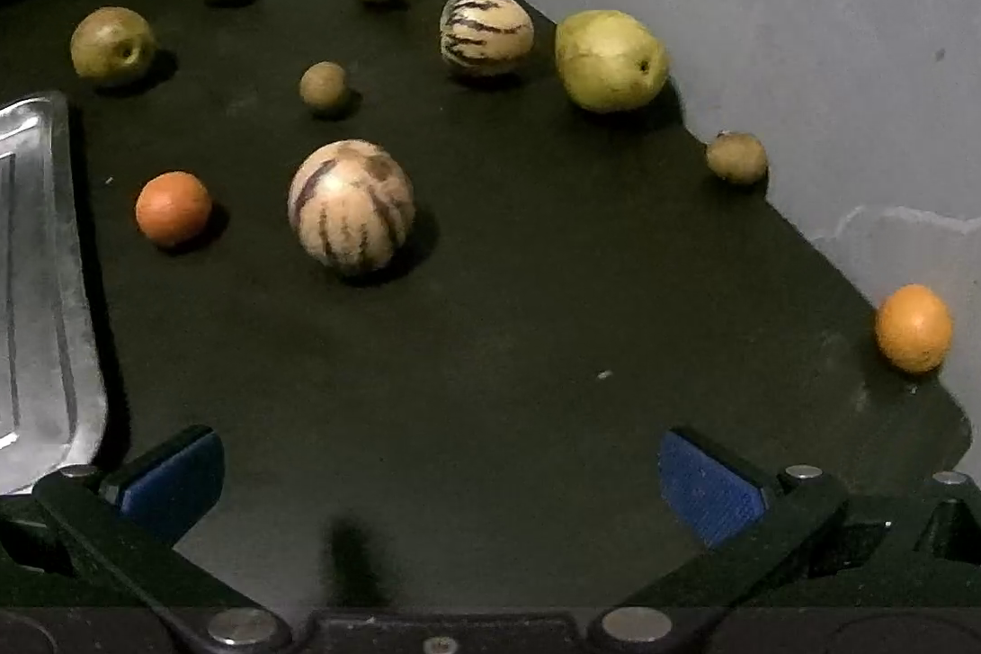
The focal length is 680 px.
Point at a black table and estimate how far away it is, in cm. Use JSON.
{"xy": [521, 370], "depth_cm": 24.3}
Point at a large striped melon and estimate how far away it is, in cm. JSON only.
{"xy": [349, 207], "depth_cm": 24.9}
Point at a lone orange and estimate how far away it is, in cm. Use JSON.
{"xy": [913, 328], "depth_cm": 21.3}
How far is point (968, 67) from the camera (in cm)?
17.9
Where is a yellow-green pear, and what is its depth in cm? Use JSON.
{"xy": [610, 63], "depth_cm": 31.5}
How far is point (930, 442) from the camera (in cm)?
20.7
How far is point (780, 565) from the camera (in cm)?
6.6
